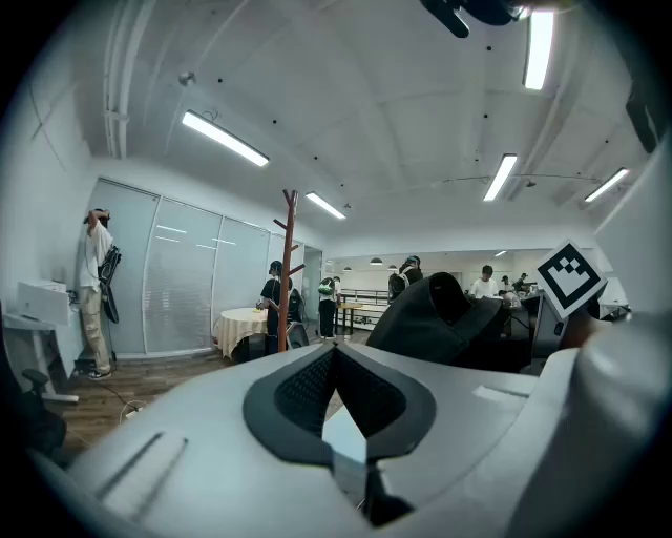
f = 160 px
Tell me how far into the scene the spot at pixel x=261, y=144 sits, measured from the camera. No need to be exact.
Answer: I'd say 220 cm.
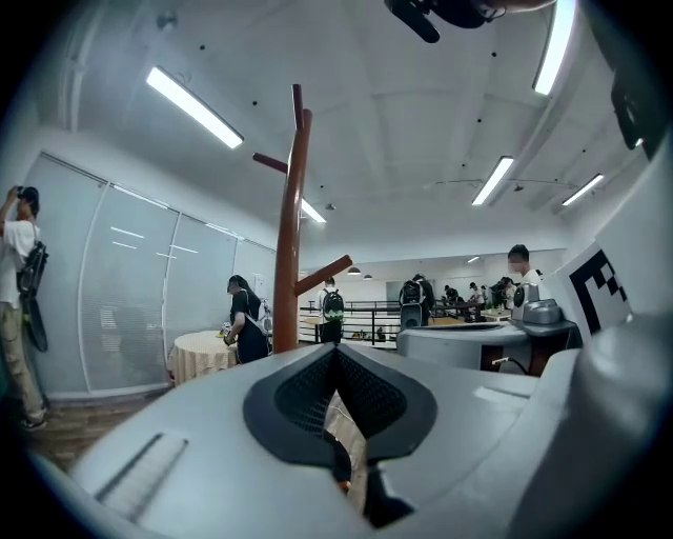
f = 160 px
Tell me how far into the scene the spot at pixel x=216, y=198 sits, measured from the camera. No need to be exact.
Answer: I'd say 214 cm.
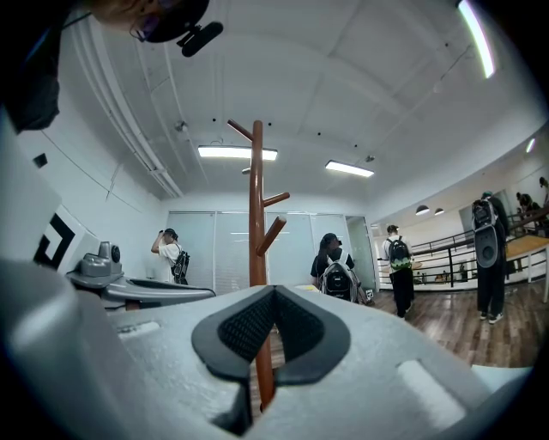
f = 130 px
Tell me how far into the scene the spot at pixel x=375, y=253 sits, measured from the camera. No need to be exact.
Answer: I'd say 320 cm.
